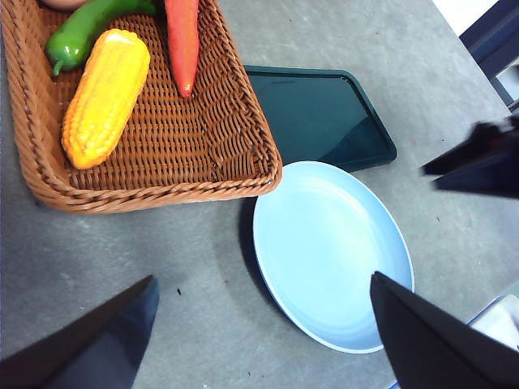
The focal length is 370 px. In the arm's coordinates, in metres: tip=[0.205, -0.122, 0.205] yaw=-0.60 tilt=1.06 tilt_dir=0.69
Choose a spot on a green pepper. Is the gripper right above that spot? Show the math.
Green pepper: pixel (81, 32)
Spot straight below the gripper: (147, 380)
Gap right in the image: about -0.117 m
Gap up in the image: about 0.253 m
Image right, in the arm's axes = (cos(yaw), sin(yaw)) = (cos(-0.60), sin(-0.60)) = (0.825, -0.565)
Image up, in the arm's axes = (-sin(yaw), cos(yaw)) = (0.565, 0.825)
Move = gap right * image right + gap up * image up = -0.117 * (0.825, -0.565) + 0.253 * (0.565, 0.825) = (0.046, 0.275) m
Target = tip + move = (0.205, -0.122) + (0.046, 0.275) = (0.251, 0.153) m
Length of the move = sqrt(0.046^2 + 0.275^2) = 0.279 m
Lined up (within 0.02 m)? 0.279 >= 0.02, so no
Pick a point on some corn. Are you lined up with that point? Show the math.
Corn: pixel (106, 97)
Spot straight below the gripper: (147, 380)
Gap right in the image: about -0.080 m
Gap up in the image: about 0.179 m
Image right, in the arm's axes = (cos(yaw), sin(yaw)) = (cos(-0.60), sin(-0.60)) = (0.825, -0.565)
Image up, in the arm's axes = (-sin(yaw), cos(yaw)) = (0.565, 0.825)
Move = gap right * image right + gap up * image up = -0.080 * (0.825, -0.565) + 0.179 * (0.565, 0.825) = (0.035, 0.193) m
Target = tip + move = (0.205, -0.122) + (0.035, 0.193) = (0.240, 0.071) m
Length of the move = sqrt(0.035^2 + 0.193^2) = 0.196 m
Lined up (within 0.02 m)? 0.196 >= 0.02, so no
